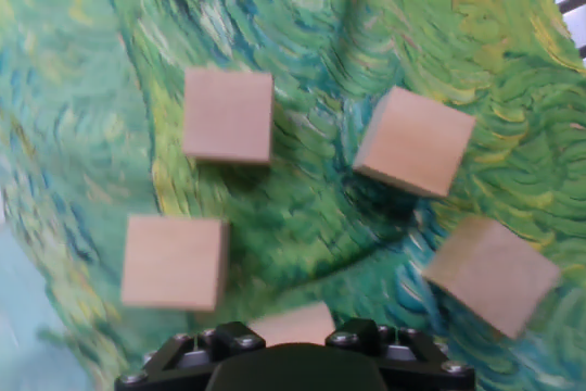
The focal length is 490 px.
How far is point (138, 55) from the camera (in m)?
0.38
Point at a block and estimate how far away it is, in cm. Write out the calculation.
Location: (487, 266)
Opposite edges: (447, 240), (537, 304)
Apparent size = sqrt((537 - 447)^2 + (304 - 240)^2) = 110 px
True size: about 7.4 cm
Distance = focal length * true size / apparent size = 490 * 7.4 / 110 = 33.0 cm
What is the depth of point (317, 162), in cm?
38.3
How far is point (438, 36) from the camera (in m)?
0.39
